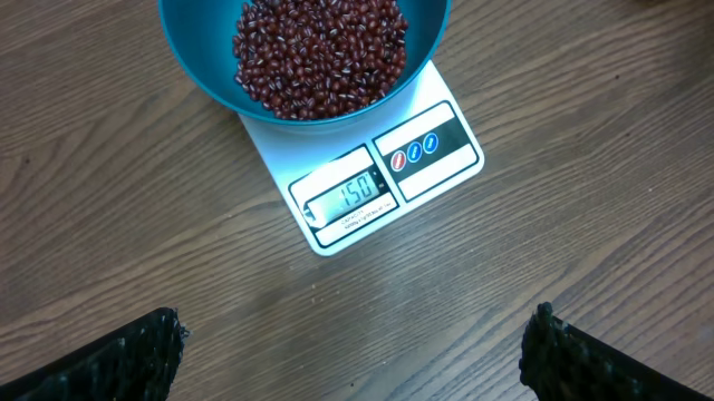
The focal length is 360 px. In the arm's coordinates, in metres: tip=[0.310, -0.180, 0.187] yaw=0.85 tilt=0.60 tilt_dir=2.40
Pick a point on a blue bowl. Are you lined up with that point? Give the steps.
Blue bowl: at (196, 20)
Where the gripper would land if it went straight down: (353, 278)
Offset right in the image: about -0.101 m
Offset up in the image: about 0.165 m
Image right, in the arm's axes = (cos(yaw), sin(yaw)) = (cos(0.85), sin(0.85)) = (0.660, 0.751)
Image up, in the arm's axes = (-sin(yaw), cos(yaw)) = (-0.751, 0.660)
Move = offset right * image right + offset up * image up = -0.101 * (0.660, 0.751) + 0.165 * (-0.751, 0.660) = (-0.191, 0.033) m
Goal = tip + move = (0.310, -0.180) + (-0.191, 0.033) = (0.119, -0.147) m
Length of the move = sqrt((-0.191)^2 + 0.033^2) = 0.194 m
Lined up (within 0.02 m)? 0.194 >= 0.02, so no
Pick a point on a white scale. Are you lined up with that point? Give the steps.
White scale: at (358, 174)
Where the gripper would land if it went straight down: (353, 278)
Offset right in the image: about 0.003 m
Offset up in the image: about 0.078 m
Image right, in the arm's axes = (cos(yaw), sin(yaw)) = (cos(0.85), sin(0.85)) = (0.660, 0.751)
Image up, in the arm's axes = (-sin(yaw), cos(yaw)) = (-0.751, 0.660)
Move = offset right * image right + offset up * image up = 0.003 * (0.660, 0.751) + 0.078 * (-0.751, 0.660) = (-0.057, 0.054) m
Goal = tip + move = (0.310, -0.180) + (-0.057, 0.054) = (0.253, -0.126) m
Length of the move = sqrt((-0.057)^2 + 0.054^2) = 0.079 m
Lined up (within 0.02 m)? 0.079 >= 0.02, so no
